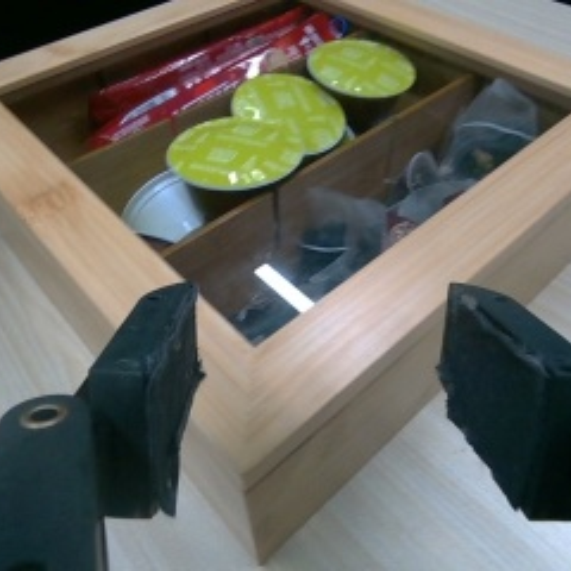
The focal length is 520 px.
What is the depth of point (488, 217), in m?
0.17
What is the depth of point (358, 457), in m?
0.18
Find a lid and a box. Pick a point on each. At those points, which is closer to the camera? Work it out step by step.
Lid: at (358, 67), depth ≈ 25.4 cm
Box: at (312, 393), depth ≈ 12.5 cm
Comparison: 12.5 < 25.4
Closer: box
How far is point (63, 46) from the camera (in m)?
0.25
